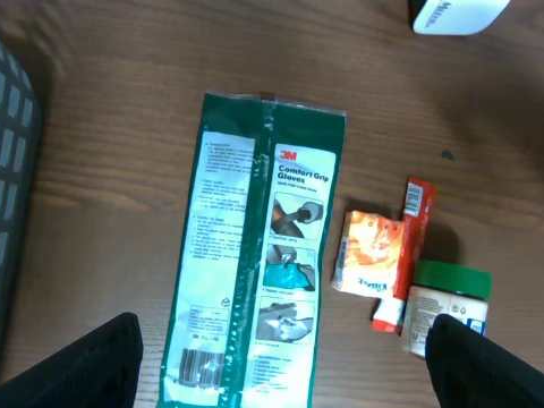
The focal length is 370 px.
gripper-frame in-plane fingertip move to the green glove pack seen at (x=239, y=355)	left: 36 mm, down: 188 mm
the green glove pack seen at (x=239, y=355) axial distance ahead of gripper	160 mm
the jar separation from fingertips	259 mm
